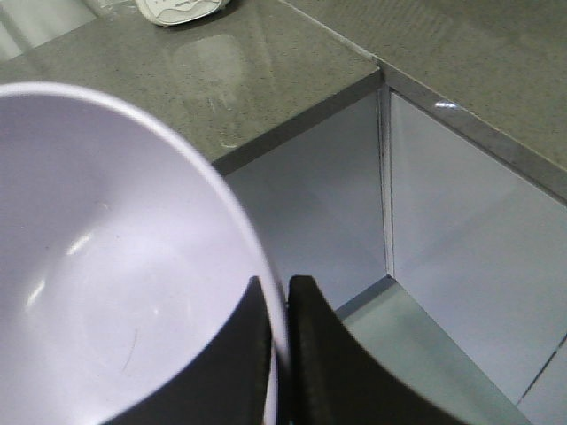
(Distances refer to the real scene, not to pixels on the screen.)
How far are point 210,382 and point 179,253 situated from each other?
91mm

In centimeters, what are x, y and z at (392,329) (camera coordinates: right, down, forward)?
(31.9, 38.3, 127.5)

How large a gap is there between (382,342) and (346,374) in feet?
4.20

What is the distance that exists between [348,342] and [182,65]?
80.4cm

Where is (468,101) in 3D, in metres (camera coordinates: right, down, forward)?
(0.252, -0.130, 0.598)

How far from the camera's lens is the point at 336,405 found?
0.06 m

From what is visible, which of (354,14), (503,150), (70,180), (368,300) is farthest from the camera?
(368,300)

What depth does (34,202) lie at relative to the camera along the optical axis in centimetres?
15.2

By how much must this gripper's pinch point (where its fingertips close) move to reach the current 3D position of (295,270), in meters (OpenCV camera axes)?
(0.031, 0.136, 0.874)

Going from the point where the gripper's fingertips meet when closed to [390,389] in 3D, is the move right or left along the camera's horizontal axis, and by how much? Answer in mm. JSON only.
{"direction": "right", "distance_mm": 17}

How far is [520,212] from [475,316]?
0.40m

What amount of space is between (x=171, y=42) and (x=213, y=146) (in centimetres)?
34.6

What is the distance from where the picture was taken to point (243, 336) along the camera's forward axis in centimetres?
8.5

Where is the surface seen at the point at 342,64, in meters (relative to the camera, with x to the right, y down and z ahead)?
(0.099, -0.217, 0.716)

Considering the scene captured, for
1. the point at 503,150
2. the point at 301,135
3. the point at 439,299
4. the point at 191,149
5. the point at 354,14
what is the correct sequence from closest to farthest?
the point at 191,149, the point at 503,150, the point at 301,135, the point at 354,14, the point at 439,299

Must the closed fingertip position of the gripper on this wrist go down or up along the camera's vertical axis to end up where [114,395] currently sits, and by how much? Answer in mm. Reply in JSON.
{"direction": "down", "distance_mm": 40}

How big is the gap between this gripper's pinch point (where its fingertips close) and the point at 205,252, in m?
0.04

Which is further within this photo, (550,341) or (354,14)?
(354,14)

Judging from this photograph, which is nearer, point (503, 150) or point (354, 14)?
point (503, 150)

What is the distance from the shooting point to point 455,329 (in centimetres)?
106.7

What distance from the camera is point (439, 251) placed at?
2.967ft

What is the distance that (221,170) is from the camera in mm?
652

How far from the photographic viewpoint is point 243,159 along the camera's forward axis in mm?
664

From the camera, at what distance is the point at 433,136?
27.39 inches

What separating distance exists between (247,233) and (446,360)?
125.2 cm

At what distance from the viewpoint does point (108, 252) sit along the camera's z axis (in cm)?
16.3

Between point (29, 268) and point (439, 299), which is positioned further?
point (439, 299)
